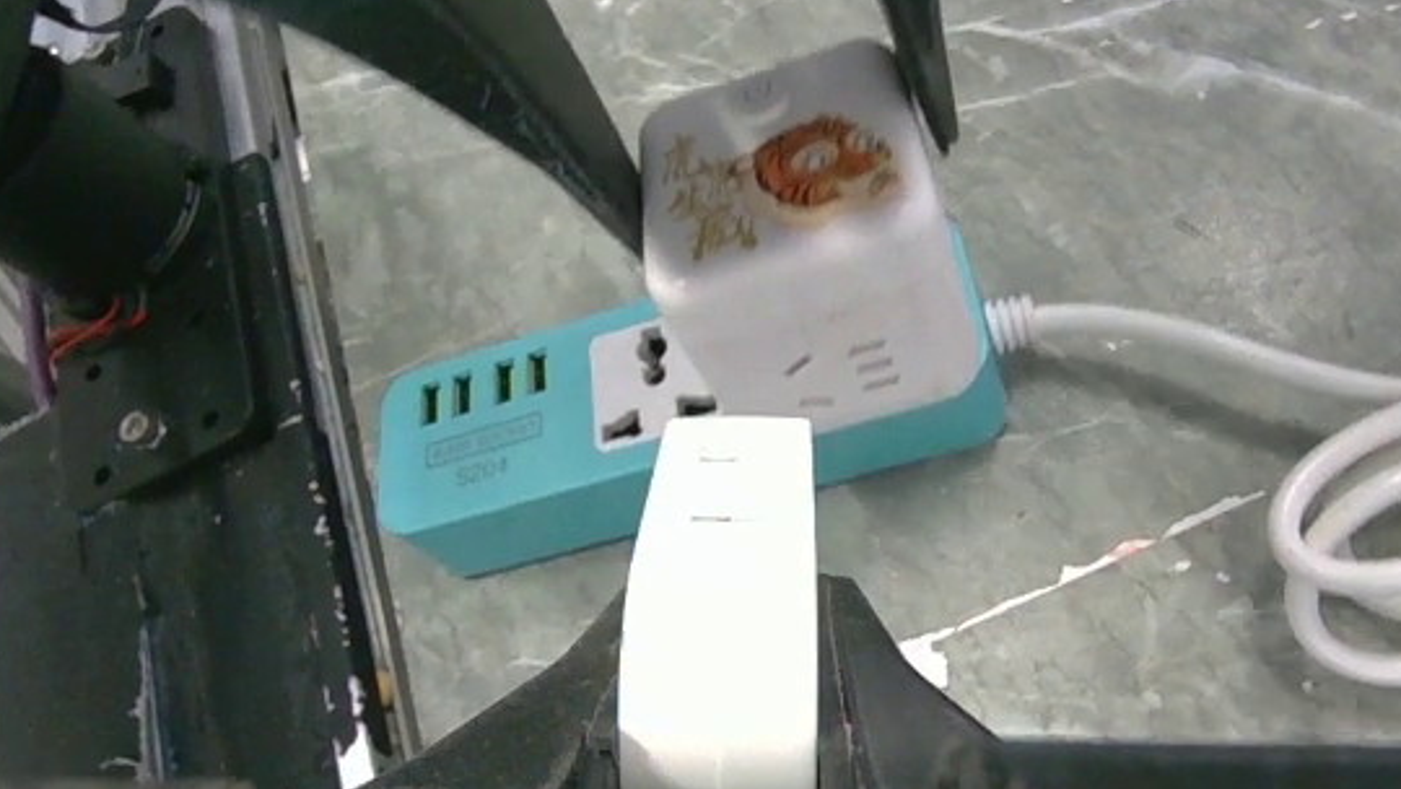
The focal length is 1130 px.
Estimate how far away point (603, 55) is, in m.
0.369
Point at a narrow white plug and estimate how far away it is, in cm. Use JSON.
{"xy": [719, 522], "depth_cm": 10.8}
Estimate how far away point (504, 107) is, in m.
0.188
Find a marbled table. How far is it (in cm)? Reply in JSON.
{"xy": [1363, 76], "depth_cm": 29.1}
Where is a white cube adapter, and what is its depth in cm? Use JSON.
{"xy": [818, 271], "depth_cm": 20.3}
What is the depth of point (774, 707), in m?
0.093
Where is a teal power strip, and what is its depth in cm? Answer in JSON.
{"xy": [507, 452], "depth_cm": 28.4}
